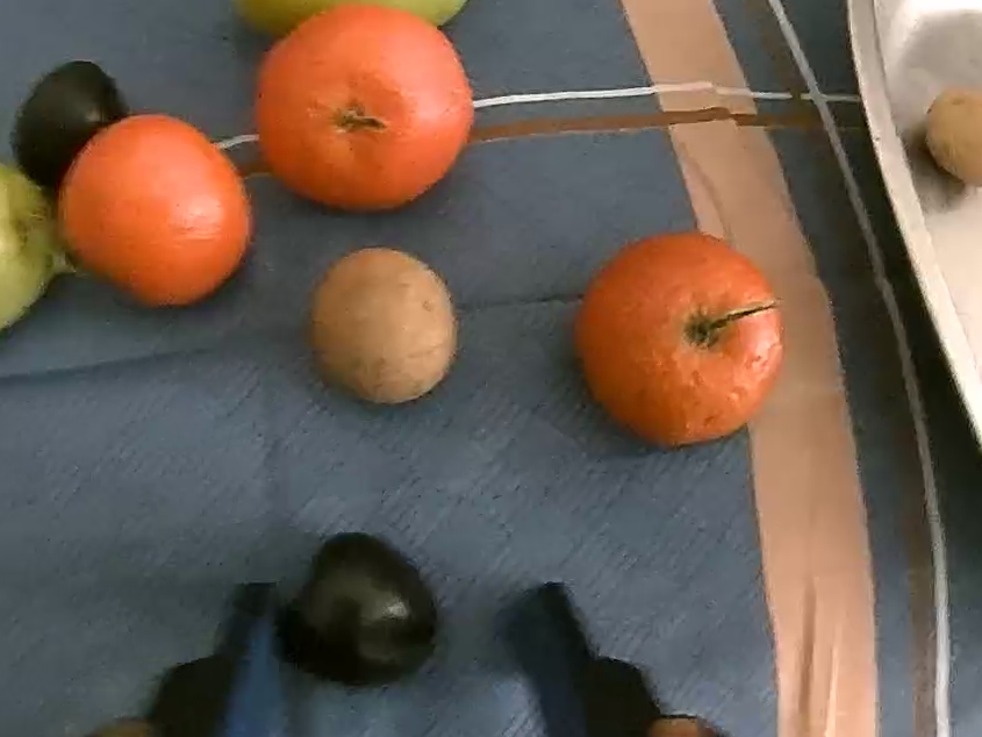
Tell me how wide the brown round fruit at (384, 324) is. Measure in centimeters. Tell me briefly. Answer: Roughly 2.4 centimetres.
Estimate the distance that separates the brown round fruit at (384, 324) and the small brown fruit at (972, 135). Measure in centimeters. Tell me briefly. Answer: Around 13.0 centimetres, point to point.
